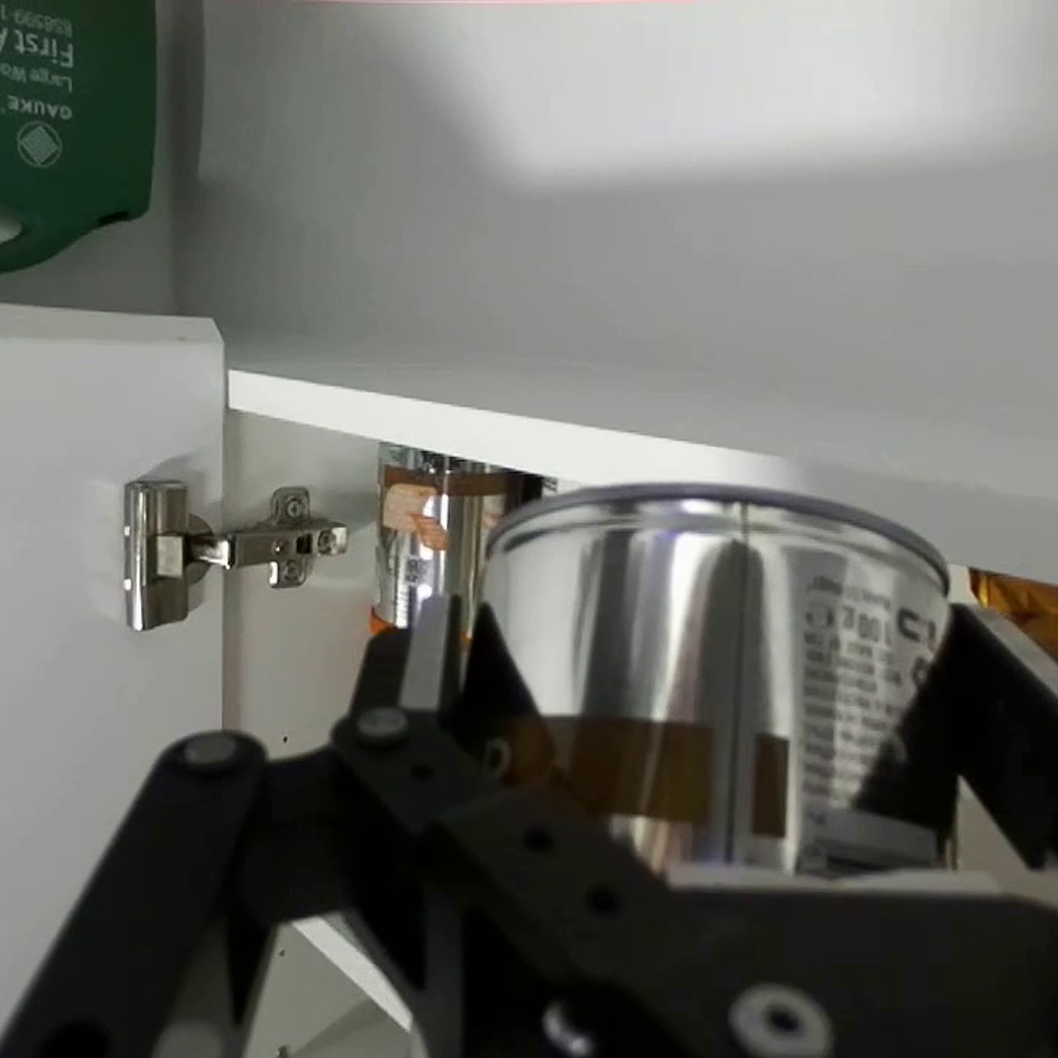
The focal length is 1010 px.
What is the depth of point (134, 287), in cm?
104.2
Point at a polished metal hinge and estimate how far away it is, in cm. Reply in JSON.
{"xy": [177, 548], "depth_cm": 45.5}
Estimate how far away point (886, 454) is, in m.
0.272
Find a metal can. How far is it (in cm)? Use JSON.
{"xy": [719, 614], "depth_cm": 13.3}
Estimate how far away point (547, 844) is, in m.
0.091
